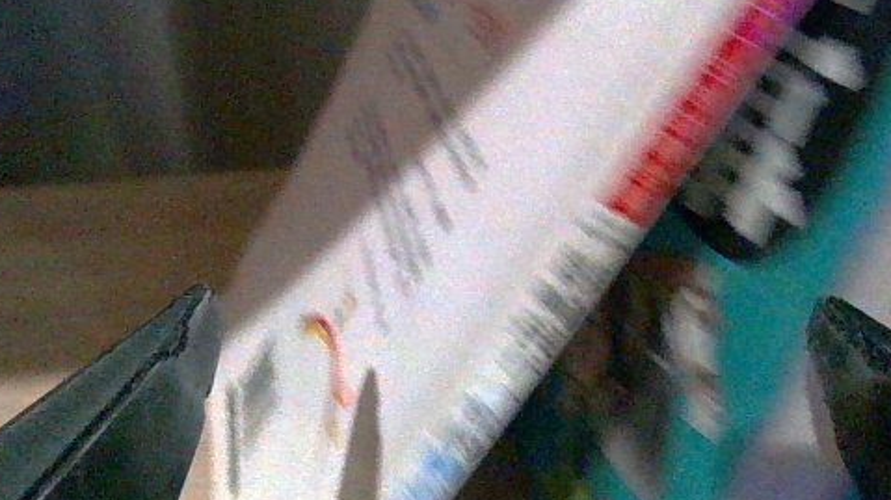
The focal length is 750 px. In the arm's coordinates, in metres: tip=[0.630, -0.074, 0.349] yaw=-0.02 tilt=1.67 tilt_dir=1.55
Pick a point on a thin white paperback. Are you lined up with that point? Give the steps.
Thin white paperback: at (598, 136)
Spot straight below the gripper: (512, 322)
Error right in the picture ≈ 0.012 m
Error up in the picture ≈ 0.012 m
Picture right, in the arm's axes = (cos(yaw), sin(yaw)) = (cos(-0.02), sin(-0.02)) = (1.000, -0.020)
Picture up, in the arm's axes = (-sin(yaw), cos(yaw)) = (0.020, 1.000)
Move = error right × picture right + error up × picture up = 0.012 × (1.000, -0.020) + 0.012 × (0.020, 1.000) = (0.012, 0.012) m
Goal = tip + move = (0.630, -0.074) + (0.012, 0.012) = (0.642, -0.062) m
Length of the move = √(0.012² + 0.012²) = 0.017 m
Lined up (within 0.02 m)? 0.017 < 0.02, so yes
